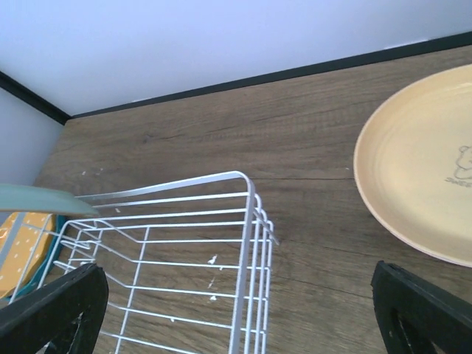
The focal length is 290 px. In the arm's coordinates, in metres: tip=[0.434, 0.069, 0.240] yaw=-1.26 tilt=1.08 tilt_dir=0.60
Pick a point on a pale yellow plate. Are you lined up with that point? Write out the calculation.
Pale yellow plate: at (414, 151)
Spot straight below the gripper: (351, 331)
Error right in the picture ~ 0.094 m
Error up in the picture ~ 0.157 m
Picture right, in the arm's axes = (cos(yaw), sin(yaw)) = (cos(-1.26), sin(-1.26)) = (0.306, -0.952)
Picture up, in the arm's axes = (-sin(yaw), cos(yaw)) = (0.952, 0.306)
Move = error right * picture right + error up * picture up = 0.094 * (0.306, -0.952) + 0.157 * (0.952, 0.306) = (0.178, -0.041) m
Goal = tip + move = (0.434, 0.069) + (0.178, -0.041) = (0.612, 0.028) m
Length of the move = sqrt(0.178**2 + (-0.041)**2) = 0.183 m
Lined up (within 0.02 m)? 0.183 >= 0.02, so no
